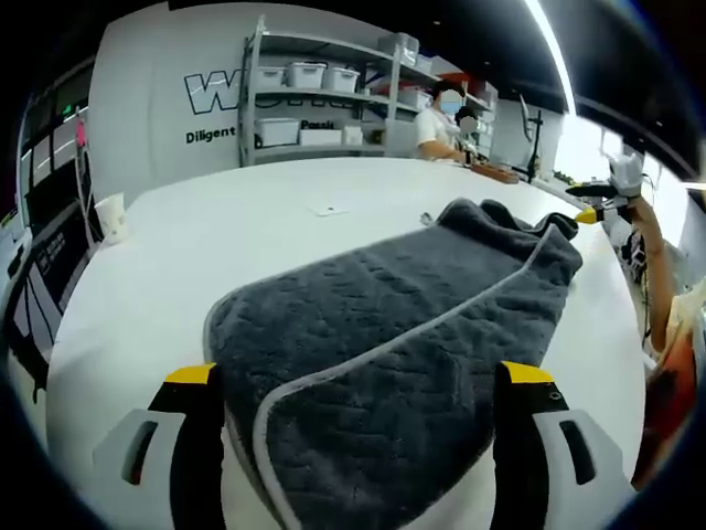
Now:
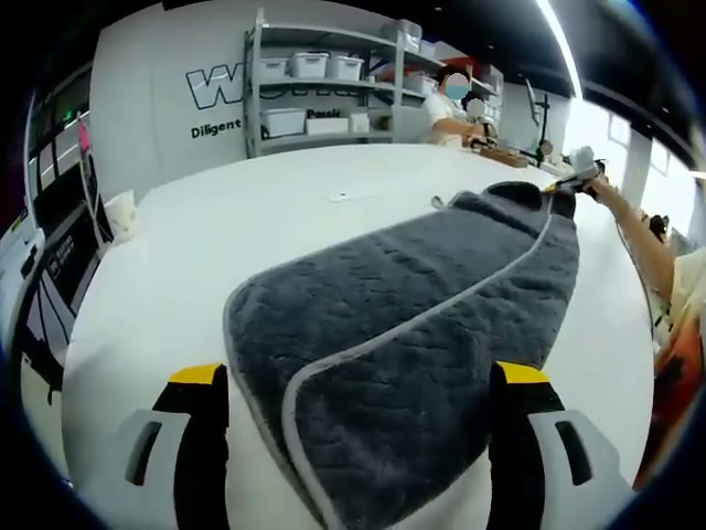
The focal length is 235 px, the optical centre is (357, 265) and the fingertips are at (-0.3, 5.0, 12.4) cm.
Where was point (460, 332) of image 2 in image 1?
[441, 355]
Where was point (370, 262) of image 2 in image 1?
[353, 279]
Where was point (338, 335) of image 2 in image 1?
[316, 354]
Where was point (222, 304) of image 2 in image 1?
[204, 316]
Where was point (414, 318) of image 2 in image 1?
[393, 339]
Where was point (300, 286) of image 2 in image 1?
[281, 302]
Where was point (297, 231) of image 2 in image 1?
[283, 244]
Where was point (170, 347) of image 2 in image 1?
[151, 356]
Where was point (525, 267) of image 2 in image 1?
[513, 287]
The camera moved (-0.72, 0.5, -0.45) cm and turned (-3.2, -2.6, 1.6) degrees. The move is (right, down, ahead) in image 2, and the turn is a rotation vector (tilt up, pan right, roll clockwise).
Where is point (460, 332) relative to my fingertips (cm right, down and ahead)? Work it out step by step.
Same point in image 1: (441, 355)
Lens distortion: small
Without the rotation = (441, 355) rotated by (3.2, 2.6, -1.6) degrees = (454, 339)
Shift in y = 339 - 332 = 7 px, too small to triangulate
Depth: about 15.8 cm
Right of the camera: about 7.6 cm
Down from the camera: about 5.0 cm
Offset = (right, down, depth) - fingertips = (7.6, 5.0, 15.8) - (-0.3, 5.0, 12.4) = (7.9, 0.0, 3.4) cm
Would closing now pinch that exact spot? no
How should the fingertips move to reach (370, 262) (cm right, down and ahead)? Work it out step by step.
Same point in image 1: (353, 279)
Lens distortion: small
Without the rotation = (353, 279) rotated by (3.2, 2.6, -1.6) degrees = (364, 266)
Shift in x = 364 - 370 = -6 px, too small to triangulate
Depth: about 23.0 cm
Right of the camera = (x - centre x) * depth / focal length = (370 - 357) * 23.0 / 235 = 1.3 cm
Down from the camera = (y - centre y) * depth / focal length = (262 - 265) * 23.0 / 235 = -0.3 cm
Offset = (right, down, depth) - fingertips = (1.3, -0.3, 23.0) - (-0.3, 5.0, 12.4) = (1.6, -5.3, 10.6) cm
Would closing now pinch that exact spot? no
